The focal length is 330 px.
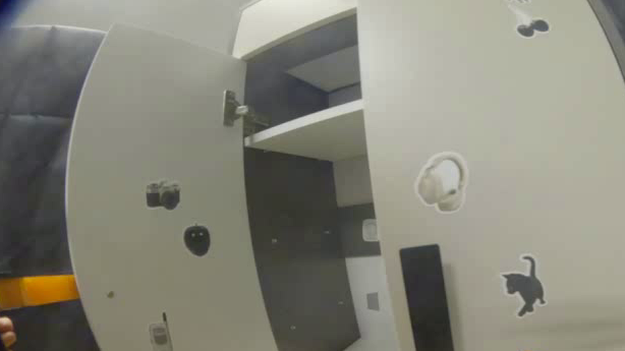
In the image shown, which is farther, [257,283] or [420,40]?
[257,283]

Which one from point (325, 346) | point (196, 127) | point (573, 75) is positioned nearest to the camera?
point (573, 75)

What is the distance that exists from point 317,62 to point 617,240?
58.2 centimetres

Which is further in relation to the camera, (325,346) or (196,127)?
(325,346)

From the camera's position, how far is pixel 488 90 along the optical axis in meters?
0.253

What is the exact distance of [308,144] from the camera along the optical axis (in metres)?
0.588

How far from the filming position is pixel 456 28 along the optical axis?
0.902ft

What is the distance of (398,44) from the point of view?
11.81 inches

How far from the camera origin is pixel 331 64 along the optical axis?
2.050 ft

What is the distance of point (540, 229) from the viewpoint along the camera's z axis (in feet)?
0.703

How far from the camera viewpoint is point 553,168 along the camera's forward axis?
0.216 m

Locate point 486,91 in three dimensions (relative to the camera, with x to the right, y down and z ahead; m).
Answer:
(0.145, -0.091, 0.253)

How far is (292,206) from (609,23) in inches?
22.97

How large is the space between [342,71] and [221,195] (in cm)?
38.4

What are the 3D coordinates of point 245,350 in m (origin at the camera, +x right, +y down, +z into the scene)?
(-0.117, 0.267, 0.405)

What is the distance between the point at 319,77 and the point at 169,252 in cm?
49.3

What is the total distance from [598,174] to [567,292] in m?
0.122

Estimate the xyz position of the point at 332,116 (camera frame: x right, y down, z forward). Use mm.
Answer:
(24, -92, 450)

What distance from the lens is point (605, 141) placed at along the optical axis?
196mm

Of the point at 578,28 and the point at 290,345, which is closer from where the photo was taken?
the point at 578,28

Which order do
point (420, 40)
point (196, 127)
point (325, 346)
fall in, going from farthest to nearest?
point (325, 346) > point (196, 127) > point (420, 40)

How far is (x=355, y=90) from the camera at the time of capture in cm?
73.5

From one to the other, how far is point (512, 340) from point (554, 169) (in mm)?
177
